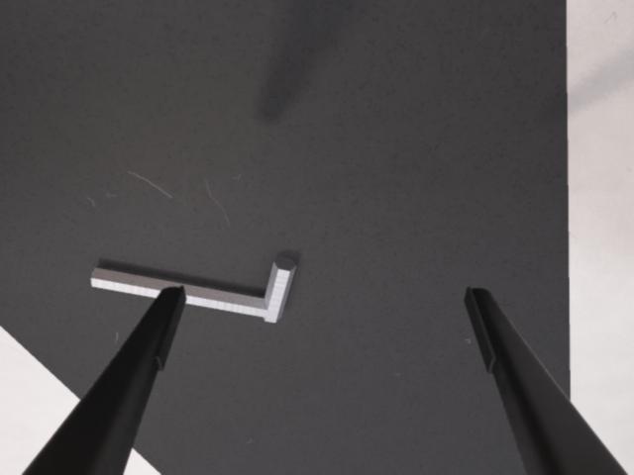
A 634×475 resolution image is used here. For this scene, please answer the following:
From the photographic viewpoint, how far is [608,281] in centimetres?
19.7

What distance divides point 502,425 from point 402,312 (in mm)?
110

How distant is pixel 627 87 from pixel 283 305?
144 millimetres

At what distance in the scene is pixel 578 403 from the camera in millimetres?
250

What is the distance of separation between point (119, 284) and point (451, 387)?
0.547 feet

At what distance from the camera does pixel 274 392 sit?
24.9 cm

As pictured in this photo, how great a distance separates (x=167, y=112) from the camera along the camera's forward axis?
155mm

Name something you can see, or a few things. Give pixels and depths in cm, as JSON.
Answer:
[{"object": "hex key", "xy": [206, 293], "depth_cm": 19.7}]

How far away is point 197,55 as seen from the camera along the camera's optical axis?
5.66 inches

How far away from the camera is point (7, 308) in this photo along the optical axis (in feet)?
0.699

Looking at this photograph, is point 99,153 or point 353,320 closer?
point 99,153

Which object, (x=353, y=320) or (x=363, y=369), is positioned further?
(x=363, y=369)

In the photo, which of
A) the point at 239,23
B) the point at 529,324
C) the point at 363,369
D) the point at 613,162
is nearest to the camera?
the point at 239,23

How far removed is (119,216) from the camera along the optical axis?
181mm

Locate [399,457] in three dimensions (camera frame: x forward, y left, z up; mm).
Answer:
(288, -50, -133)

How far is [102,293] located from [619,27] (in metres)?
0.210

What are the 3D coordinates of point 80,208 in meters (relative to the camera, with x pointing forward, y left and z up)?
(0.179, 0.089, 0.011)

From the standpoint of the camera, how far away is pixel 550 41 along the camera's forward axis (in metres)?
0.139
